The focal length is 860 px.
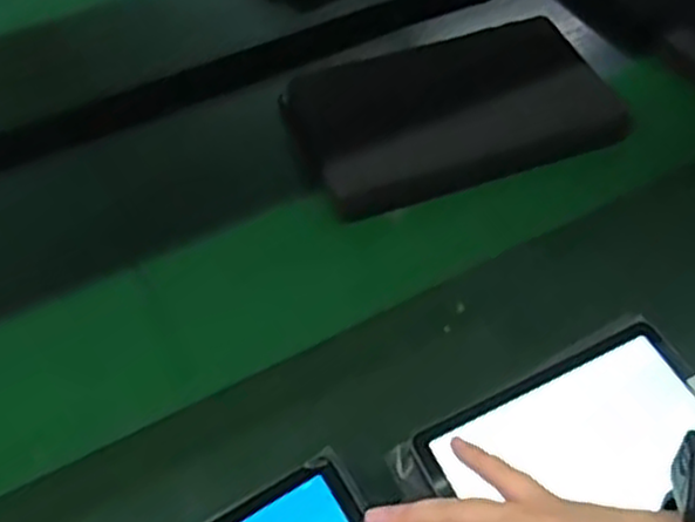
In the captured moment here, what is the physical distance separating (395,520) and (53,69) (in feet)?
2.426

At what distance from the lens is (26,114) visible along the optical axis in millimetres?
999

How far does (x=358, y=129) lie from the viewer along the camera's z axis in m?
0.683

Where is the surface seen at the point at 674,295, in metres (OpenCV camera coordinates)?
(0.232, 0.024, 0.595)

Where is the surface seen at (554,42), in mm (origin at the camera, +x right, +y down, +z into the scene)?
(182, -191, 723)

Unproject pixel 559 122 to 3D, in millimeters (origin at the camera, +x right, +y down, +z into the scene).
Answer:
(171, -111, 668)

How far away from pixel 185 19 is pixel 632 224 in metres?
0.577

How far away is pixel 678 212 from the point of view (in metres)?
0.625

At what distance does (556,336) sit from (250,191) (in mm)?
254

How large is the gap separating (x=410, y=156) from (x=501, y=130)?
0.078 metres

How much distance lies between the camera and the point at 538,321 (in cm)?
57.9

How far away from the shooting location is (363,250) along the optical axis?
2.122 ft

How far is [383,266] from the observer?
651mm

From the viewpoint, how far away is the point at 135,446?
558mm

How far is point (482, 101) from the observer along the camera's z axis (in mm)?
700

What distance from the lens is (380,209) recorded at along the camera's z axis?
653 millimetres

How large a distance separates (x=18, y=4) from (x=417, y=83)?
0.505 meters

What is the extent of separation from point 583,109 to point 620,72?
9.1 centimetres
